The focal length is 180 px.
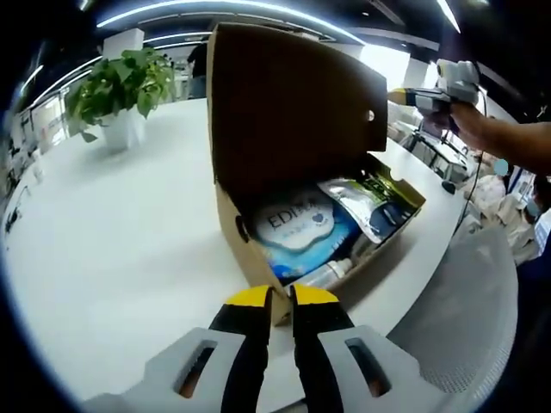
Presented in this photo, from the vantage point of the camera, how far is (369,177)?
29.6 cm

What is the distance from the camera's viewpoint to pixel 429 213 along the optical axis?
0.38 metres

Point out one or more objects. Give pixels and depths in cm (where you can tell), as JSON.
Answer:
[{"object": "potted plant", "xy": [116, 86]}, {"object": "table", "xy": [103, 224]}, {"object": "soft blue-and-white pack", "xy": [297, 228], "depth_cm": 22.3}, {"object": "small bottle", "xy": [331, 274], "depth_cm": 19.3}, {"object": "cardboard shoe box", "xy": [250, 258]}, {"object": "grey mesh chair", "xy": [465, 301]}]

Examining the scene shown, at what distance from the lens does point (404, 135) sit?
198.6 centimetres

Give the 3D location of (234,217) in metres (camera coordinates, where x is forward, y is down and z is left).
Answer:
(0.158, 0.011, 0.042)

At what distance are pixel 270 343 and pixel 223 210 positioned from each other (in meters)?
0.16

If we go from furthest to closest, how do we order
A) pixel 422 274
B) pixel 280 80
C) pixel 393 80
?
pixel 393 80
pixel 422 274
pixel 280 80

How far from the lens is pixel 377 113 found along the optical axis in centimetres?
26.9

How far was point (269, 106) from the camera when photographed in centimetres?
19.2

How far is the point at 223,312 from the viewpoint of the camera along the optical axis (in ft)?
0.24

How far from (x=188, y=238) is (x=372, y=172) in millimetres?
334

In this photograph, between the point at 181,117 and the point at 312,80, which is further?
the point at 181,117

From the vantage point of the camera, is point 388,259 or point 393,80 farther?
point 393,80

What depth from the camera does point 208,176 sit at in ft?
1.09

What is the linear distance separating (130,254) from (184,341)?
0.22 meters

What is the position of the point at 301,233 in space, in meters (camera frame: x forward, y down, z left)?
(0.220, 0.035, -0.024)

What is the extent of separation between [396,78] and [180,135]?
219.12 inches

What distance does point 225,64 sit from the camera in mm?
135
